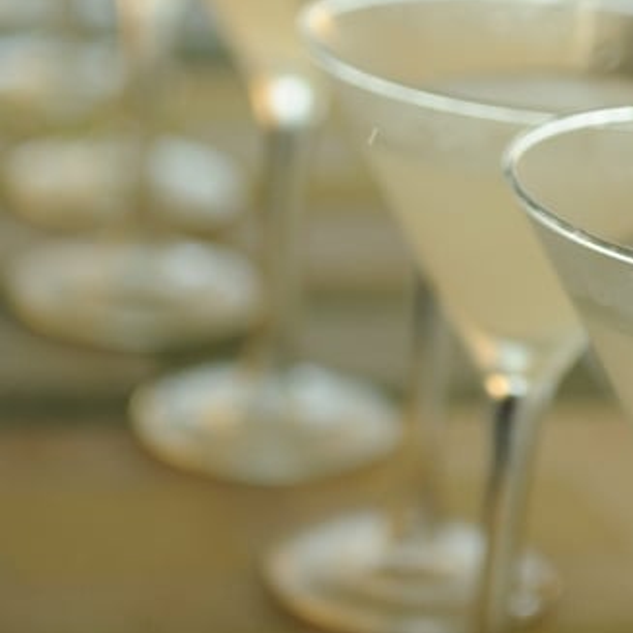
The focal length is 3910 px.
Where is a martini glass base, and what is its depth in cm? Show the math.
Position in the image: (393, 579)
Edges: (262, 568), (556, 591)
Size in pixels = √((556 − 262)² + (591 − 568)²) = 295 px
Actual size ≈ 6.9 cm
Distance = focal length × actual size / size in pixels = 3910 × 6.9 / 295 = 91.5 cm
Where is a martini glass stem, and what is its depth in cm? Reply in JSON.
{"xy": [498, 572], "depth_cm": 85.8}
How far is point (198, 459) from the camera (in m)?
0.962
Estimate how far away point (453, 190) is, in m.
0.863
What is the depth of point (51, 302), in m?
1.048
